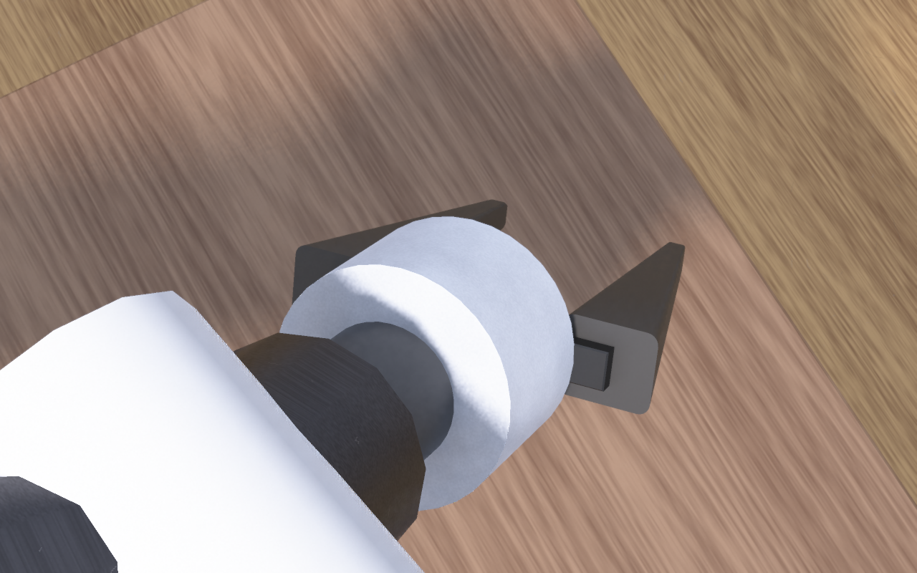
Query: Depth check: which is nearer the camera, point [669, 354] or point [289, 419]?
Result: point [289, 419]
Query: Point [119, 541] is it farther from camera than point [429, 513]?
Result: no
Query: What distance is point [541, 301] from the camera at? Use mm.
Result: 596 millimeters
